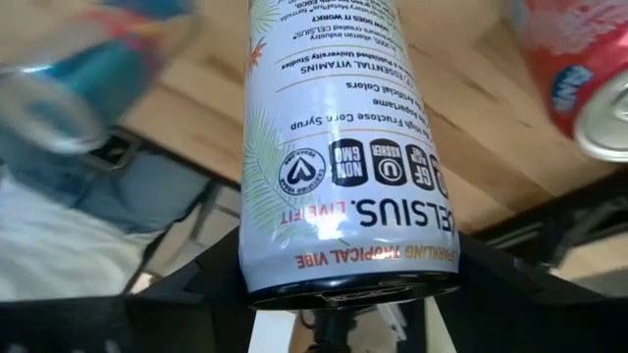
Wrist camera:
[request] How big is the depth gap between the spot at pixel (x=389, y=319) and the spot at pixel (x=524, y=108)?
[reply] 17.4 centimetres.
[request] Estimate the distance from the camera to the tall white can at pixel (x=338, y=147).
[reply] 7.1 centimetres.
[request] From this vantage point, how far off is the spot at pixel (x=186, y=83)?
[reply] 30.3 centimetres.
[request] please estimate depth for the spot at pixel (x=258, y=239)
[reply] 7.2 centimetres.
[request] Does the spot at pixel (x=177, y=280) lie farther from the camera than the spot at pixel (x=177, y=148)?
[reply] No.
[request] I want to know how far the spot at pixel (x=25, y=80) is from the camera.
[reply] 15.1 centimetres.
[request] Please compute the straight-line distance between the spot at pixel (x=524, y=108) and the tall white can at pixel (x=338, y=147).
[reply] 26.1 centimetres.
